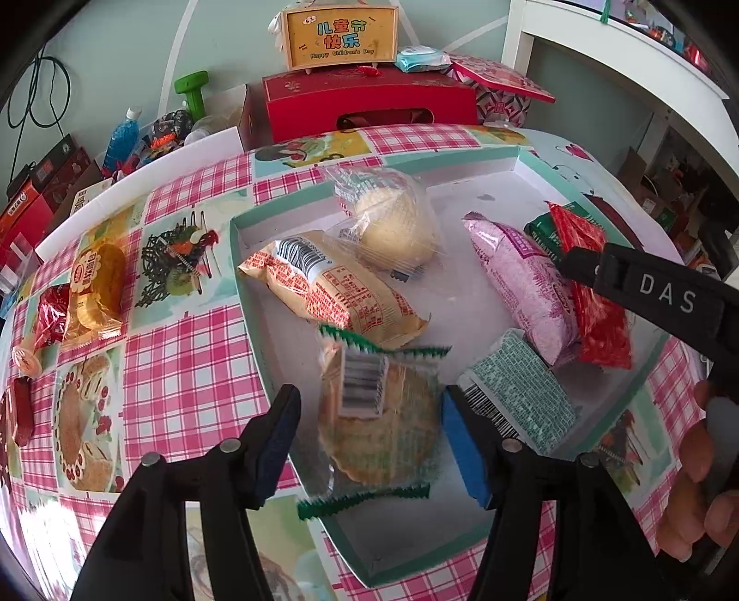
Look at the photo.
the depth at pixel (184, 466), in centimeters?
6.4 cm.
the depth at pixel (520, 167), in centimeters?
24.3 cm.
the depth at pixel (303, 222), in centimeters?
20.7 cm.
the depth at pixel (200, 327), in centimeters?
17.0 cm.
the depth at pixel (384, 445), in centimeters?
10.6 cm.
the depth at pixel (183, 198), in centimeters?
22.2 cm.
